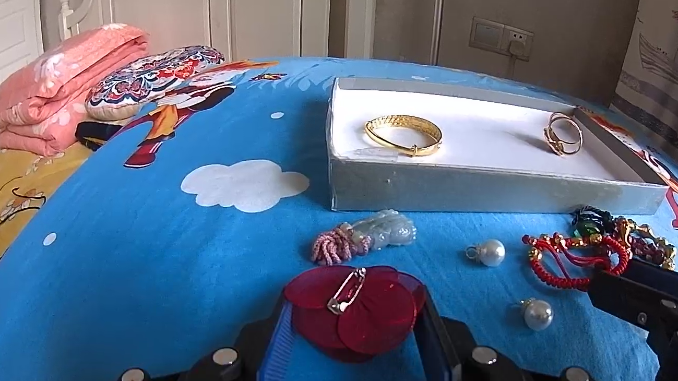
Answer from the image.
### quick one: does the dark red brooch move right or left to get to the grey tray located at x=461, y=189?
right

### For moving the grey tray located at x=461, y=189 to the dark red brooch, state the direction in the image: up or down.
down

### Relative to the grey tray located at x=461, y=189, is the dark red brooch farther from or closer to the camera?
closer

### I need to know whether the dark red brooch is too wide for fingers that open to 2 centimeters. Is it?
Yes.

